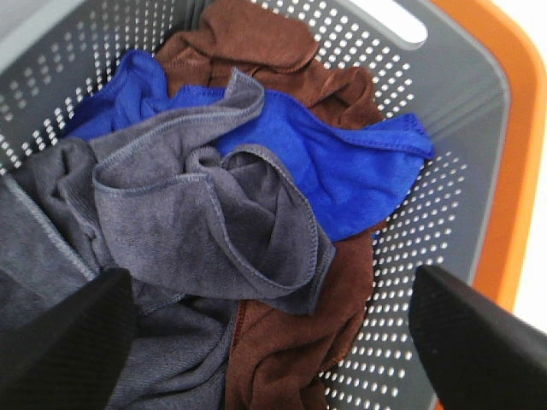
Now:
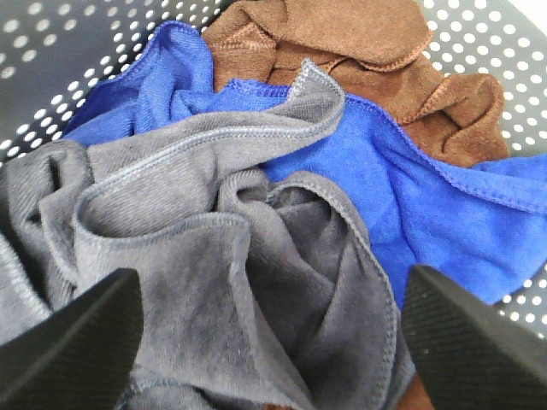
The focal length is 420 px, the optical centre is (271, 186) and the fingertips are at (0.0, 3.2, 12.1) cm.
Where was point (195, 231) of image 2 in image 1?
[174, 187]
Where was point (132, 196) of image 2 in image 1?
[127, 168]
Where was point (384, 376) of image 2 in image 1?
[312, 260]
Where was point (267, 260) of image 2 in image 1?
[227, 201]
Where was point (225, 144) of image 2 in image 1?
[186, 128]
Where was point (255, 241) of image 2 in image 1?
[217, 190]
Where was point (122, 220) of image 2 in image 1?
[123, 184]
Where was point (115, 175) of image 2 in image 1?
[114, 154]
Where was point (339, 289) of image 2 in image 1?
[278, 216]
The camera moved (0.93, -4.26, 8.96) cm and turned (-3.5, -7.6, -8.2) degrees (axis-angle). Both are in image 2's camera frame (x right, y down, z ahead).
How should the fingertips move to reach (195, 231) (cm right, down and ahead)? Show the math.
Same point in image 1: (174, 187)
Lens distortion: small
Without the rotation = (174, 187) rotated by (3.5, 7.6, 8.2) degrees = (234, 152)
Disparity in y = 152 - 231 = -79 px
Pixels from centre = 152 - 186 = -34 px
Depth = (focal length * move down - pixels from centre * move ahead) / disparity = (420 * (-4.26) - (-34) * 8.96) / (-79) = (-1789.2 - (-304.64)) / (-79) = -1484.56 / (-79) = 18.8 cm
Right of the camera = (x - centre x) * depth / focal length = (195 - 271) * 18.8 / 420 = -3.4 cm
Down from the camera = (y - centre y) * depth / focal length = (231 - 186) * 18.8 / 420 = 2.0 cm
Offset = (right, down, depth) - fingertips = (-3.4, 2.0, 18.8) - (0.0, 3.2, 12.1) = (-3.4, -1.2, 6.7) cm
If I closed now, would that point be between the fingertips? no
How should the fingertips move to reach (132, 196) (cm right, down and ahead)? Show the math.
Same point in image 1: (127, 168)
Lens distortion: small
Without the rotation = (127, 168) rotated by (3.5, 7.6, 8.2) degrees = (192, 127)
Disparity in y = 127 - 196 = -69 px
Pixels from centre = 127 - 186 = -59 px
Depth = (focal length * move down - pixels from centre * move ahead) / disparity = (420 * (-4.26) - (-59) * 8.96) / (-69) = (-1789.2 - (-528.64)) / (-69) = -1260.56 / (-69) = 18.3 cm
Right of the camera = (x - centre x) * depth / focal length = (132 - 271) * 18.3 / 420 = -6.1 cm
Down from the camera = (y - centre y) * depth / focal length = (196 - 186) * 18.3 / 420 = 0.4 cm
Offset = (right, down, depth) - fingertips = (-6.1, 0.4, 18.3) - (0.0, 3.2, 12.1) = (-6.1, -2.8, 6.2) cm
If I closed now, would that point be between the fingertips? no
